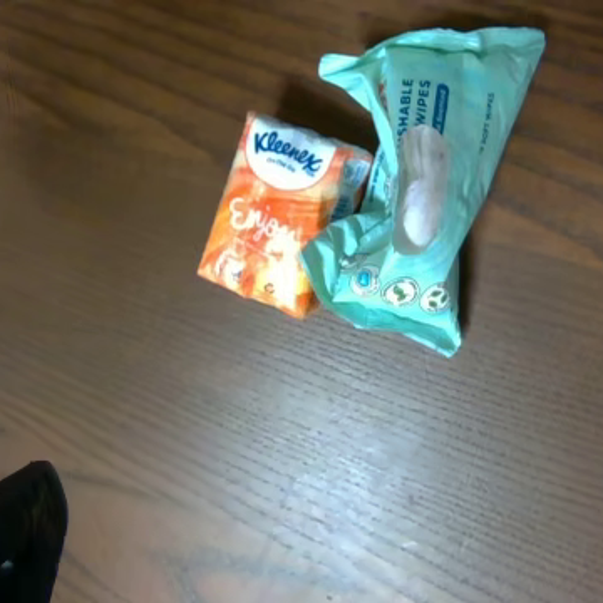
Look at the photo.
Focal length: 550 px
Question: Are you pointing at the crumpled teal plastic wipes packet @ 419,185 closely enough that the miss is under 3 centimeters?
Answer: No

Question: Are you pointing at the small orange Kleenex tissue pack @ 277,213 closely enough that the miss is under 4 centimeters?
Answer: Yes

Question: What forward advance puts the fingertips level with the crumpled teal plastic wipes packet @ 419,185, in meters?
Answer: The fingertips would draw level with the crumpled teal plastic wipes packet @ 419,185 after a forward move of 0.117 meters.

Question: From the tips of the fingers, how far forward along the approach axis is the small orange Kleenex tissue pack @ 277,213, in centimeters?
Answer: Moving straight along its axis, the tool tip reaches the level of the small orange Kleenex tissue pack @ 277,213 after 13.9 centimeters.

